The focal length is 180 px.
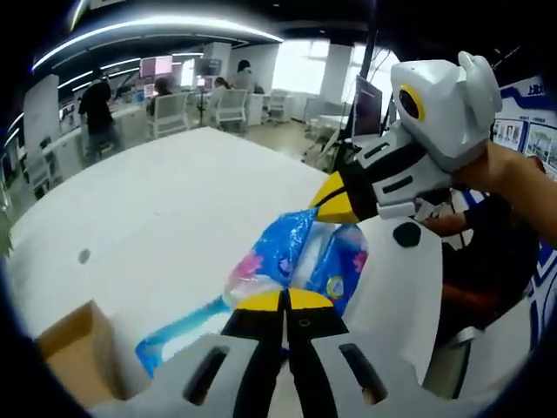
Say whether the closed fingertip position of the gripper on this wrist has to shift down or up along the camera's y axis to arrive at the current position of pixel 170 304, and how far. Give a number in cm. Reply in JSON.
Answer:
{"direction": "down", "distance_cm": 8.9}

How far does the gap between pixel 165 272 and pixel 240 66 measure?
319.0 centimetres

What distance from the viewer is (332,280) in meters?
0.133

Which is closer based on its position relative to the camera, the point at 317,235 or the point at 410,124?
the point at 410,124

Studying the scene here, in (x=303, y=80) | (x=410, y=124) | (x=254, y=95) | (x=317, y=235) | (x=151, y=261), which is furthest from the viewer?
(x=303, y=80)

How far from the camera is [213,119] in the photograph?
2393mm

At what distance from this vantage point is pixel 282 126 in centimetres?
405.8

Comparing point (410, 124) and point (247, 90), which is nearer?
point (410, 124)

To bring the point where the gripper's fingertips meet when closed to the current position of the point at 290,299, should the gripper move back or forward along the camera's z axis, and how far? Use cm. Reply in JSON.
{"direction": "back", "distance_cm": 3.2}

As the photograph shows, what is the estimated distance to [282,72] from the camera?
421.5 centimetres

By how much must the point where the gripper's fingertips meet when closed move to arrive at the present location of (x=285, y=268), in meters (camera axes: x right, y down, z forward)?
(0.003, -0.006, 0.004)

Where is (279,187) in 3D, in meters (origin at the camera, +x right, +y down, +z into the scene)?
(-0.014, -0.052, 0.483)

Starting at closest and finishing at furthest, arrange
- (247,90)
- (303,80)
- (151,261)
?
(151,261), (247,90), (303,80)

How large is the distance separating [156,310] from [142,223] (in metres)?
0.201

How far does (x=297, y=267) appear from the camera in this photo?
5.27 inches

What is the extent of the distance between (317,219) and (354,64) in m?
4.898

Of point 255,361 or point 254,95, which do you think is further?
point 254,95

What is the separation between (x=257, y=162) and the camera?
1.925 ft

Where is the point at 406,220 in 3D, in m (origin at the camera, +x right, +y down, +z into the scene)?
(0.353, 0.039, 0.450)

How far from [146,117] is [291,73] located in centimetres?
395.1

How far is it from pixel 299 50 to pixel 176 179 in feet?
17.615

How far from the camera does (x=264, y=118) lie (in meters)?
4.057

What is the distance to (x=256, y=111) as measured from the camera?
3.593 m

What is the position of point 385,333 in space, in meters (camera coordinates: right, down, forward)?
(0.154, 0.194, 0.203)

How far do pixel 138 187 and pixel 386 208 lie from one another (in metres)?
0.554

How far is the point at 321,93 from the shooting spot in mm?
3993

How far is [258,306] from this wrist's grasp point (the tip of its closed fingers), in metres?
0.043
